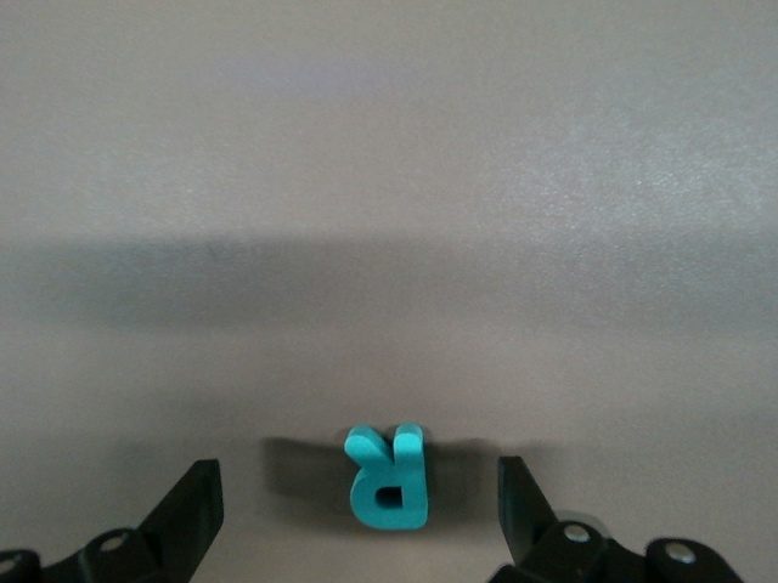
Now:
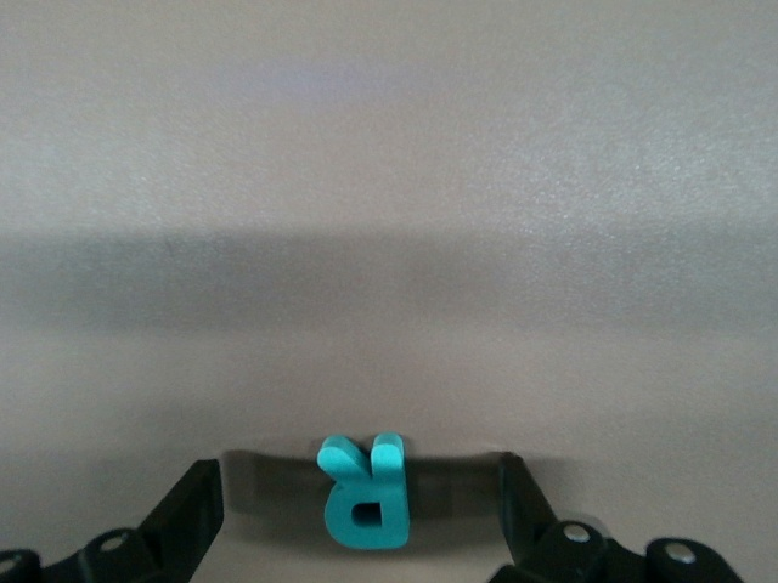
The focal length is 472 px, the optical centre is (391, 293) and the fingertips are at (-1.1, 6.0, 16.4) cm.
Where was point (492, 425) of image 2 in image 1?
[505, 417]
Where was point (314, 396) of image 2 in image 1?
[341, 389]
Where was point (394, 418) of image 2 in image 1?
[414, 410]
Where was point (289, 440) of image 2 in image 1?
[317, 429]
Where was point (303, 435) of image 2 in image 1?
[330, 425]
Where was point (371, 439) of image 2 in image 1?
[393, 429]
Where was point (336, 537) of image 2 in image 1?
[360, 518]
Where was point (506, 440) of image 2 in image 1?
[517, 431]
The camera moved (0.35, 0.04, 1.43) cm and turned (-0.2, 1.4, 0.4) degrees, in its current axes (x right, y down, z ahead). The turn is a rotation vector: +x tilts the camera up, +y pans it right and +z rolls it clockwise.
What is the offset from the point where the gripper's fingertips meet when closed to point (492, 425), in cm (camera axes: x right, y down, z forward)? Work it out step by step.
In image 1: (505, 417)
Lens distortion: small
With the camera's turn undone = (505, 417) rotated by (0.2, -1.4, -0.4) degrees = (494, 414)
Shift in y = 414 - 425 = -11 px
Pixels from centre = 414 - 293 = 121 px
Depth = (focal length * move down - pixels from centre * move ahead) / shift = (472 * 0.04 - 121 * 1.43) / (-11) = (18.88 - 173.03) / (-11) = -154.15 / (-11) = 14.0 cm
Right of the camera = (x - centre x) * depth / focal length = (492 - 391) * 14.0 / 472 = 3.0 cm
Down from the camera = (y - centre y) * depth / focal length = (425 - 293) * 14.0 / 472 = 3.9 cm
From the fingertips = (right, down, depth) - fingertips = (3.0, 3.9, 14.0) - (-1.1, 6.0, 16.4) = (4.1, -2.1, -2.4) cm
Would closing now pinch that exact spot? no
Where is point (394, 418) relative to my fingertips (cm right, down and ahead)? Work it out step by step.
In image 1: (414, 410)
Lens distortion: small
With the camera's turn undone = (414, 410) rotated by (0.2, -1.4, -0.4) degrees = (403, 408)
Shift in y = 408 - 418 = -10 px
Pixels from centre = 408 - 293 = 115 px
Depth = (focal length * move down - pixels from centre * move ahead) / shift = (472 * 0.04 - 115 * 1.43) / (-10) = (18.88 - 164.45) / (-10) = -145.57 / (-10) = 14.6 cm
Right of the camera = (x - centre x) * depth / focal length = (394 - 391) * 14.6 / 472 = 0.1 cm
Down from the camera = (y - centre y) * depth / focal length = (418 - 293) * 14.6 / 472 = 3.9 cm
From the fingertips = (right, down, depth) - fingertips = (0.1, 3.9, 14.6) - (-1.1, 6.0, 16.4) = (1.2, -2.1, -1.8) cm
Would closing now pinch that exact spot? no
